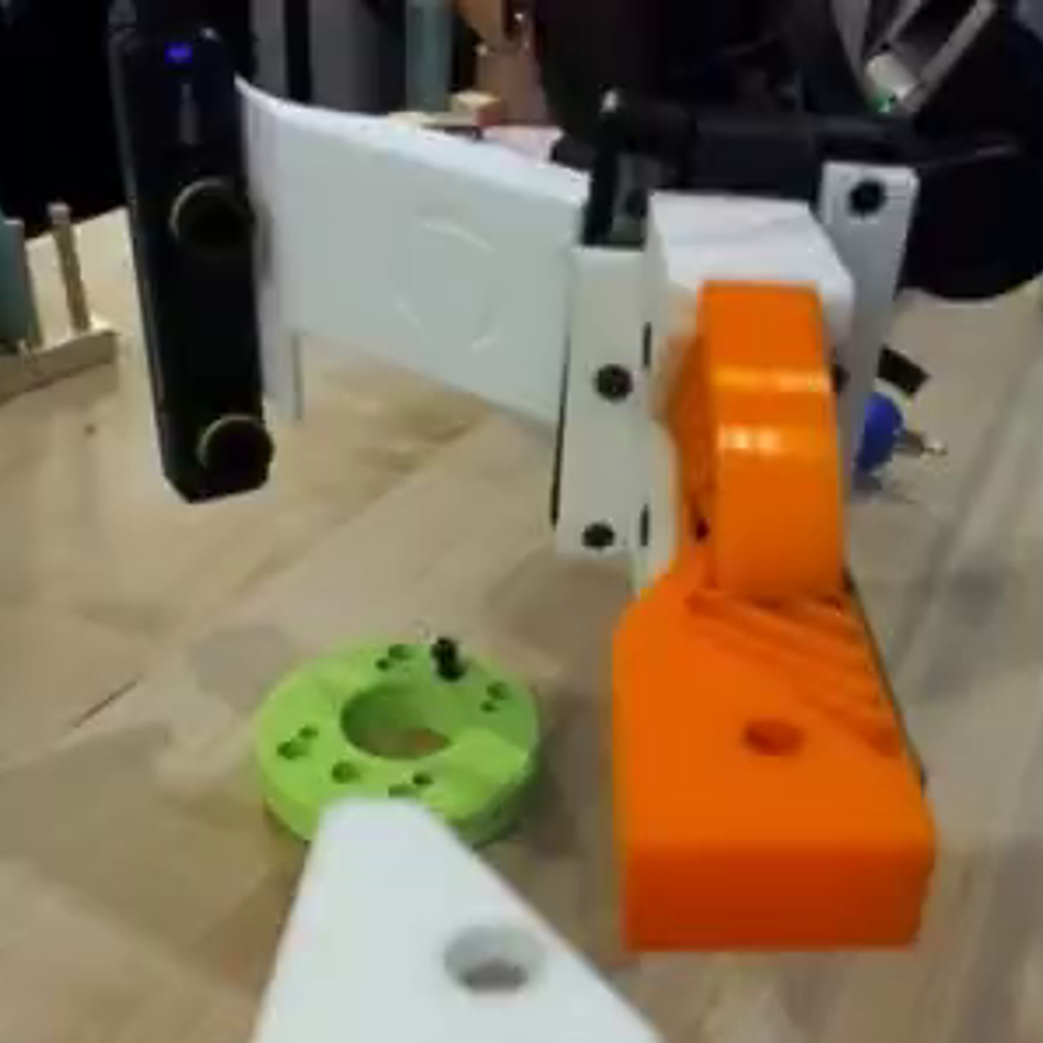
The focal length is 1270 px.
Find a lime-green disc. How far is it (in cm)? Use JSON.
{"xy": [400, 722], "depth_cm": 41.4}
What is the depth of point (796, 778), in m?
0.16
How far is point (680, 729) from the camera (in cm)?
16.9
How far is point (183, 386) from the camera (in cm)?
33.3
